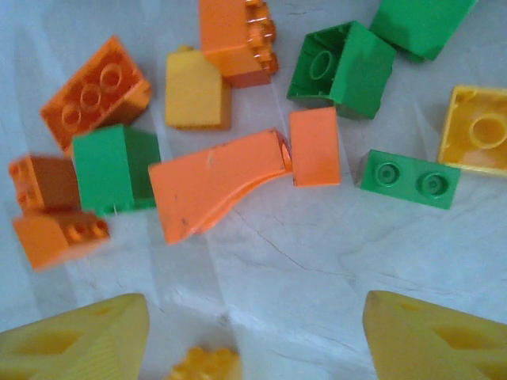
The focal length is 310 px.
Which side edge of the image, left or right, would the small yellow lego seen at [474, 138] reach first if pushed sideways along the shortest route out?
Answer:
Right
If the photo were rotated 180 degrees, which side of the small yellow lego seen at [474, 138] would the yellow brick seen at [198, 93] be on, left or right?
Answer:
Right
